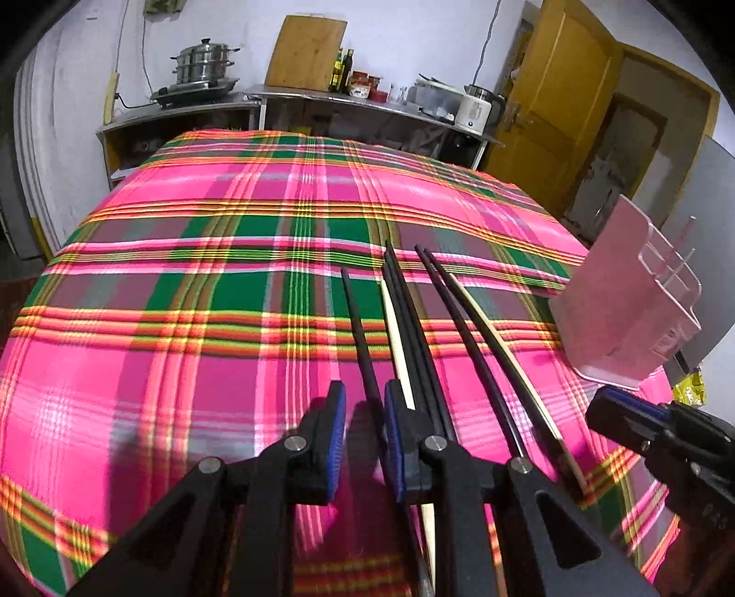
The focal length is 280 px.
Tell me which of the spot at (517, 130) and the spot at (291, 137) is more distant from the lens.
the spot at (517, 130)
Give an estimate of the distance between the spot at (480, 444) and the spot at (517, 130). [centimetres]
160.6 cm
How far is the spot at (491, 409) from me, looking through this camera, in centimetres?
15.2 cm
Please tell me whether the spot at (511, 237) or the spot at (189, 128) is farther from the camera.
the spot at (189, 128)
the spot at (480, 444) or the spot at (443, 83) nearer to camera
the spot at (480, 444)
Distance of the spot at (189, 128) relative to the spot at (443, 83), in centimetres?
122.6 cm
